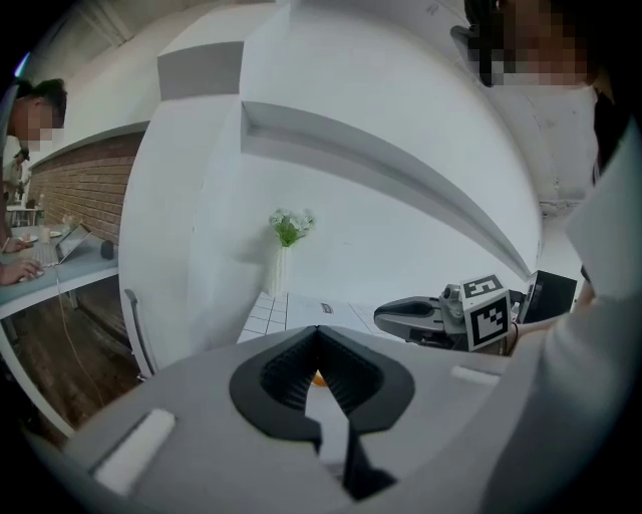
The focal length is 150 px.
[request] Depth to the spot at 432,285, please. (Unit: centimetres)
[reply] 80.1 centimetres
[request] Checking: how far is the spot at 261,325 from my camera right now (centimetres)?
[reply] 38.2 centimetres
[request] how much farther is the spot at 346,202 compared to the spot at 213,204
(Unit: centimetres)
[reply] 19.0 centimetres
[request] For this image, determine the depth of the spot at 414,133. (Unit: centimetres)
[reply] 49.2 centimetres
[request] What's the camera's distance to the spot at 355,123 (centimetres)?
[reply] 44.9 centimetres
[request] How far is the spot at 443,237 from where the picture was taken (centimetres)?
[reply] 75.8 centimetres
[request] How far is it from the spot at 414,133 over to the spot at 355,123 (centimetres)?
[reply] 29.3 centimetres
